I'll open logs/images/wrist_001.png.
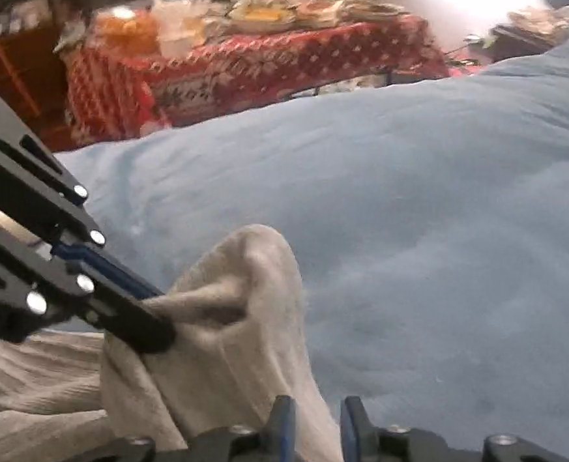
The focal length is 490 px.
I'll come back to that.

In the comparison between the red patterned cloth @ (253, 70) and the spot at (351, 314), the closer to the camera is the spot at (351, 314).
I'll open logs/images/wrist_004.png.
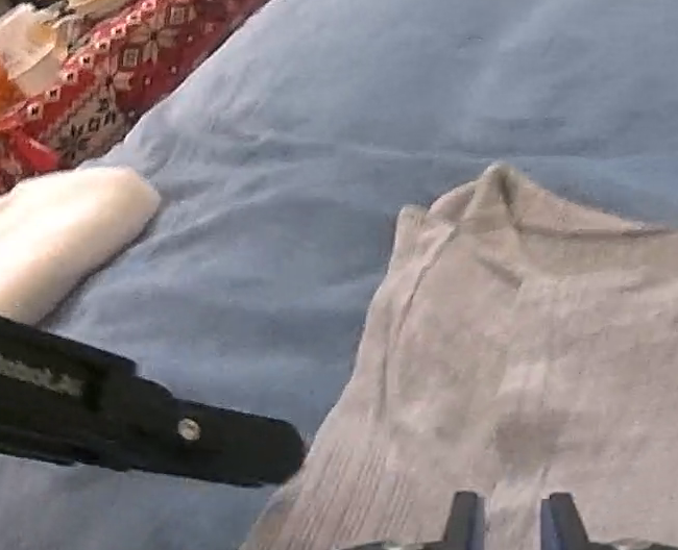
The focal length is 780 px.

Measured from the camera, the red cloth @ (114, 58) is 54.1 inches away.
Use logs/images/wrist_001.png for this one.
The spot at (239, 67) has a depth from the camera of 49.7 inches.
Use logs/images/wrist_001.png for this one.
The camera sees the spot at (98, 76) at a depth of 56.0 inches.
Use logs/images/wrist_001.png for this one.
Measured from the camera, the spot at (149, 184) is 17.3 inches away.
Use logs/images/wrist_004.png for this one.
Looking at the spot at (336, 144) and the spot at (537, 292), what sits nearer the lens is the spot at (537, 292).
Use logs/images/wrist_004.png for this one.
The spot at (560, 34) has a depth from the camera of 16.6 inches.
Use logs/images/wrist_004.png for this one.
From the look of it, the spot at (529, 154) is 13.9 inches from the camera.
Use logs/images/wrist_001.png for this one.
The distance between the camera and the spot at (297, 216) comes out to 15.4 inches.
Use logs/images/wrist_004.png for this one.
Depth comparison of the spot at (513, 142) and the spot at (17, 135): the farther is the spot at (17, 135).
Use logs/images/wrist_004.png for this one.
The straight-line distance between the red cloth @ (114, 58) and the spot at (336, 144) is 42.4 inches.
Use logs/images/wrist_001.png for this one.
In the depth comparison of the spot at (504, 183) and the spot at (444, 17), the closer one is the spot at (504, 183).
